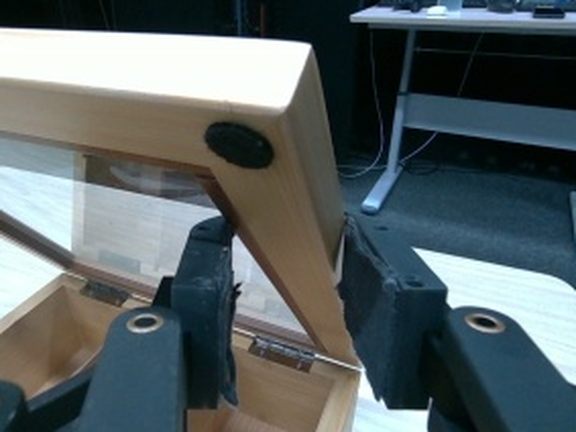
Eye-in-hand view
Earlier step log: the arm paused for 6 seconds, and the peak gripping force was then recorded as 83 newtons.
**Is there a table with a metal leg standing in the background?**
Yes, a table with a metal leg stands in the background.

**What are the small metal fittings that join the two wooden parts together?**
Hinges

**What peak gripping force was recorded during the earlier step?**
The recorded peak gripping force was 83 newtons.

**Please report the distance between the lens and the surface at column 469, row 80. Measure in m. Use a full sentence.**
The image puts the surface at column 469, row 80 at a depth of 1.79 m.

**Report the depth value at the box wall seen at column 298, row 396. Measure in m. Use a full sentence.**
The box wall seen at column 298, row 396 appears at a camera distance of 0.27 m.

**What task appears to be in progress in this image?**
The gripper appears to be opening or closing the lid of a wooden box.

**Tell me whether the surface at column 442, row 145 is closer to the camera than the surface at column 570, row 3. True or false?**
false

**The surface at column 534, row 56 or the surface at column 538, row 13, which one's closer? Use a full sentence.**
The nearer to the camera, of the surface at column 538, row 13 and the surface at column 534, row 56, is the surface at column 538, row 13.

